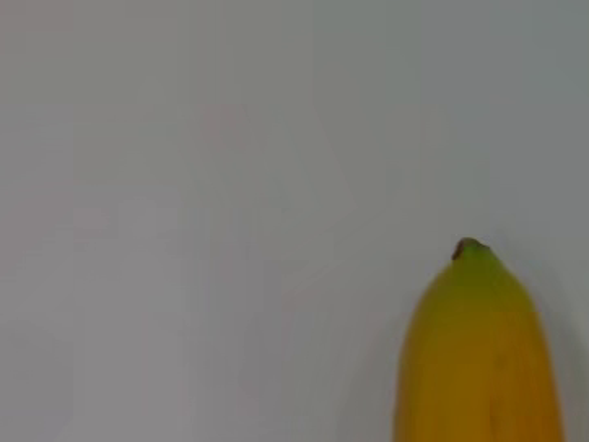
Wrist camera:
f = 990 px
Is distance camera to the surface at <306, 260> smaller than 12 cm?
Nope.
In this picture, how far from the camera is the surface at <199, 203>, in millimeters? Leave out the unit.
278
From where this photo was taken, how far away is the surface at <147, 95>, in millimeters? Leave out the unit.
308
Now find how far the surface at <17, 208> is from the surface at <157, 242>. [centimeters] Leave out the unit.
4.6
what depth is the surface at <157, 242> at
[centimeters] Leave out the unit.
27.2
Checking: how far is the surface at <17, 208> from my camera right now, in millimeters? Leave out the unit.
286
